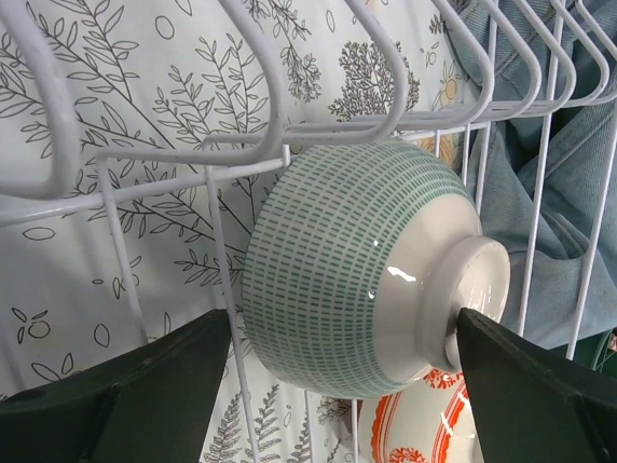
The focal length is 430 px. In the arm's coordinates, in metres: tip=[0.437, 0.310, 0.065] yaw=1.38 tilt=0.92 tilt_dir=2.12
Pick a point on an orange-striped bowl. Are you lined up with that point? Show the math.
Orange-striped bowl: pixel (417, 434)
Going straight down, the gripper lands at: (341, 318)
Error right in the image ≈ 0.050 m
Error up in the image ≈ -0.077 m
Image right, in the arm's axes = (cos(yaw), sin(yaw)) = (cos(1.38), sin(1.38)) = (0.190, 0.982)
Image up, in the arm's axes = (-sin(yaw), cos(yaw)) = (-0.982, 0.190)
Move = error right × image right + error up × image up = 0.050 × (0.190, 0.982) + (-0.077) × (-0.982, 0.190) = (0.085, 0.034) m
Goal = tip + move = (0.437, 0.310) + (0.085, 0.034) = (0.522, 0.344) m
Distance to move = √(0.085² + 0.034²) = 0.092 m
Lined up (within 0.02 m)? 0.092 ≥ 0.02, so no
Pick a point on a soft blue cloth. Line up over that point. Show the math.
Soft blue cloth: pixel (580, 128)
Going straight down, the gripper lands at: (341, 318)
Error right in the image ≈ 0.169 m
Error up in the image ≈ 0.064 m
Image right, in the arm's axes = (cos(yaw), sin(yaw)) = (cos(1.38), sin(1.38)) = (0.190, 0.982)
Image up, in the arm's axes = (-sin(yaw), cos(yaw)) = (-0.982, 0.190)
Move = error right × image right + error up × image up = 0.169 × (0.190, 0.982) + 0.064 × (-0.982, 0.190) = (-0.031, 0.178) m
Goal = tip + move = (0.437, 0.310) + (-0.031, 0.178) = (0.406, 0.488) m
Distance to move = √((-0.031)² + 0.178²) = 0.181 m
Lined up before moving (within 0.02 m)? 0.181 ≥ 0.02, so no
